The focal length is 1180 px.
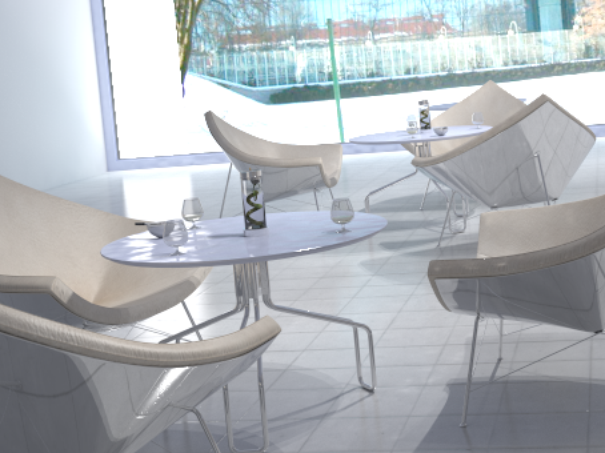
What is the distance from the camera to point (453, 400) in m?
3.47

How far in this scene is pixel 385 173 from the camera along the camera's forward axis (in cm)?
972

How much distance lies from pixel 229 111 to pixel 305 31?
1.30 meters

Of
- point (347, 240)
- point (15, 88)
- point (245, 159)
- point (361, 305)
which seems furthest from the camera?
point (15, 88)

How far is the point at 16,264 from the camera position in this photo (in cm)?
399

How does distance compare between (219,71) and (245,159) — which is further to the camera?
(219,71)

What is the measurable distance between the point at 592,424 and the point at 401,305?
5.55ft

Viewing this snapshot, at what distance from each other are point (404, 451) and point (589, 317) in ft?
2.00

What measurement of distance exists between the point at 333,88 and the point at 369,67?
0.49m

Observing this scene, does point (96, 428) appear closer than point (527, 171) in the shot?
Yes

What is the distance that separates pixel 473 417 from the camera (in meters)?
3.29

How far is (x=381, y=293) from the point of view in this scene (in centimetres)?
504

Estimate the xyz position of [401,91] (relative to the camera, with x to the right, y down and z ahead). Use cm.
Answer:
(112, -153, 1325)

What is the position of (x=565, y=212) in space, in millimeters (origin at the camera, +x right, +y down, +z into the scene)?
(845, -44, 3760)

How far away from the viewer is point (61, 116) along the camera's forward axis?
11533 millimetres

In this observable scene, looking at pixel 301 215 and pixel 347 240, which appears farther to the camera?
pixel 301 215

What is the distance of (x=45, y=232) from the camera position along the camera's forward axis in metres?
4.15

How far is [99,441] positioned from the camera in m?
2.38

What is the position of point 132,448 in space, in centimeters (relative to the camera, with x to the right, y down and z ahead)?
(-34, 45, 247)

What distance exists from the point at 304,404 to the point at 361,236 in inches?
25.5

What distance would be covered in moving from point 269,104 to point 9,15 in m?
3.80

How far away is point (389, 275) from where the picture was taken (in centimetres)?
542

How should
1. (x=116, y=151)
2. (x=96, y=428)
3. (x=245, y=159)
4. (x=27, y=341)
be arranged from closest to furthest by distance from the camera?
(x=27, y=341) → (x=96, y=428) → (x=245, y=159) → (x=116, y=151)
